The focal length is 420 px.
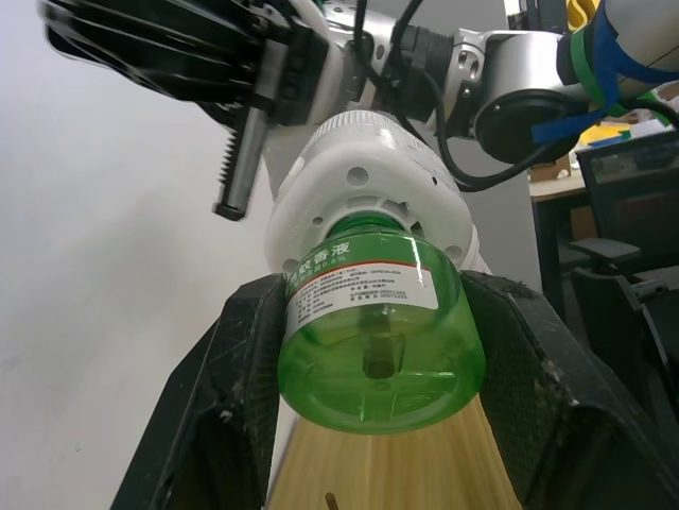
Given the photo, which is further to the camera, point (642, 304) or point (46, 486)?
point (642, 304)

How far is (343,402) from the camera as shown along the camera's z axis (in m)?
0.082

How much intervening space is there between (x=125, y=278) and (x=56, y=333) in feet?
0.217

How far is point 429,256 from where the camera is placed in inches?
3.23

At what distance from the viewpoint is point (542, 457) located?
0.062 meters

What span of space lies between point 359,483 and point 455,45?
400 mm

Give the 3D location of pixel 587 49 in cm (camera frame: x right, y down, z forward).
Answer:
(13.0, -10.7, 21.8)

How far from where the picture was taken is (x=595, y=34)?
0.213 m

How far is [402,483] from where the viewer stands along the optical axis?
407 millimetres

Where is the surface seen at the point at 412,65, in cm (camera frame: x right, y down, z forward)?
(4.2, -11.1, 24.6)

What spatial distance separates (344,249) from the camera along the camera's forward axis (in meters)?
0.082

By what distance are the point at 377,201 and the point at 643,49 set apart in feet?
0.615

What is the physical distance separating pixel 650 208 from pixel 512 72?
880 millimetres

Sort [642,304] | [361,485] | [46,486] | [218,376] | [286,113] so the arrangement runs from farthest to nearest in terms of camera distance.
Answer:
1. [642,304]
2. [361,485]
3. [46,486]
4. [286,113]
5. [218,376]

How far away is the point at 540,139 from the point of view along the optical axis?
0.244 metres

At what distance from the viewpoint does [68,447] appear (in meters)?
0.209

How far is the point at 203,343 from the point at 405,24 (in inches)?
8.94

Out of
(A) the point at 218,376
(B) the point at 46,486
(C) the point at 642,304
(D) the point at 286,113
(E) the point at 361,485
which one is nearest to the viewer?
(A) the point at 218,376

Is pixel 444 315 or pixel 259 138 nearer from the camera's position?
pixel 444 315

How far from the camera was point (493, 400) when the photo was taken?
0.079 meters

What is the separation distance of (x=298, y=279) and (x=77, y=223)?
22.5cm

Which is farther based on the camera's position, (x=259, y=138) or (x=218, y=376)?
(x=259, y=138)

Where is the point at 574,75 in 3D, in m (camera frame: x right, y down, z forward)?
(0.127, -0.096, 0.225)
